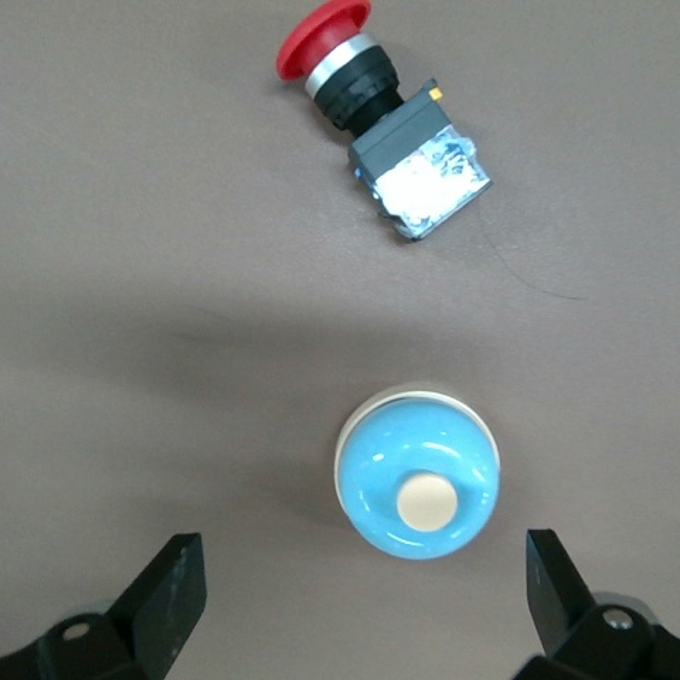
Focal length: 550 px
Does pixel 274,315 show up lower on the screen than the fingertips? No.
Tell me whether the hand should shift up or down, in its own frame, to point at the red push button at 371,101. Move up.
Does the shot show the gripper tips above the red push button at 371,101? No.
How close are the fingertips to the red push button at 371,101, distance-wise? I'd put it at 141mm.
